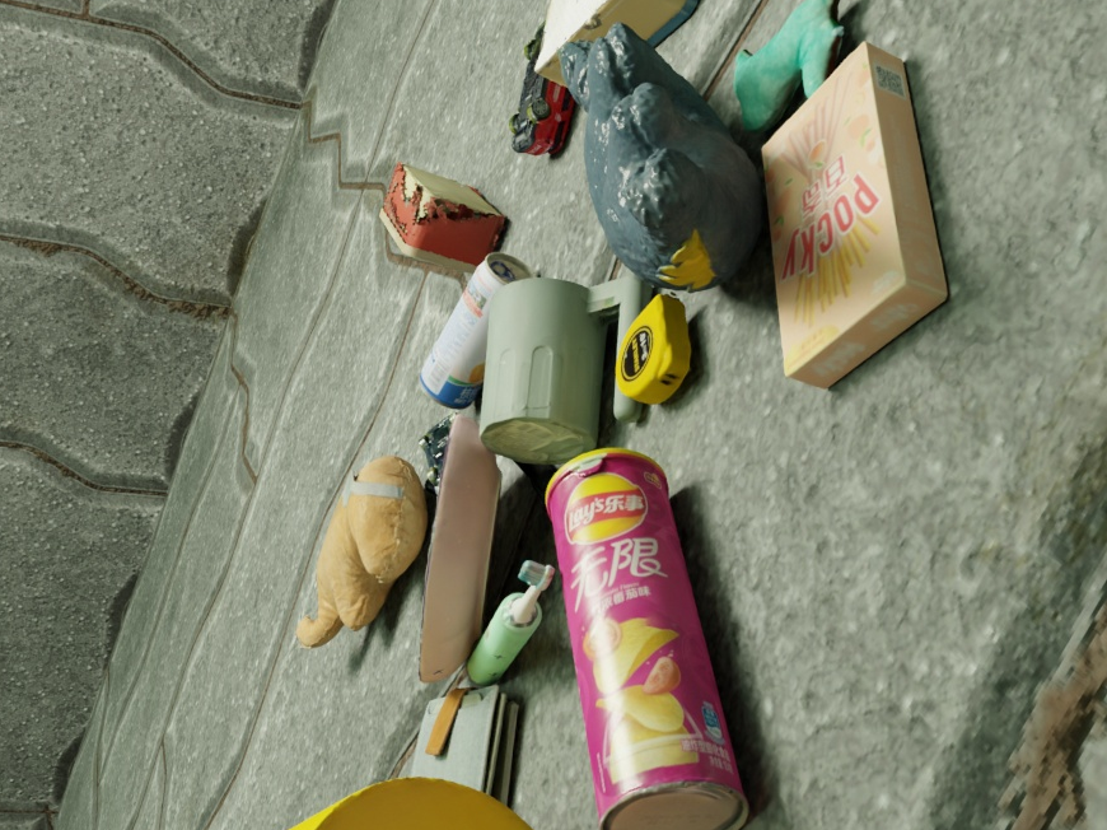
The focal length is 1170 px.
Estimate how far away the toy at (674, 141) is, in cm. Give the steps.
Edge pixels: (613, 24), (720, 285)
Real size across the view ≈ 16.1 cm
Size in the image = √((720 - 613)² + (285 - 24)²) = 282 px
Distance = focal length × real size / size in the image = 1170 × 16.1 / 282 = 66.8 cm
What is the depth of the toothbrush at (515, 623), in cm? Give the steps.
Edge pixels: (548, 564), (477, 686)
Real size across the view ≈ 8.7 cm
Size in the image = √((548 - 477)² + (686 - 564)²) = 141 px
Distance = focal length × real size / size in the image = 1170 × 8.7 / 141 = 72.2 cm
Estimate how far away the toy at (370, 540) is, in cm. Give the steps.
Edge pixels: (388, 455), (327, 642)
Real size across the view ≈ 18.3 cm
Size in the image = √((388 - 327)² + (642 - 455)²) = 197 px
Distance = focal length × real size / size in the image = 1170 × 18.3 / 197 = 108.7 cm
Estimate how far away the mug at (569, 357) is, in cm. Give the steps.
Edge pixels: (559, 279), (559, 465)
Real size across the view ≈ 12.5 cm
Size in the image = 465 - 279 = 186 px
Distance = focal length × real size / size in the image = 1170 × 12.5 / 186 = 78.6 cm
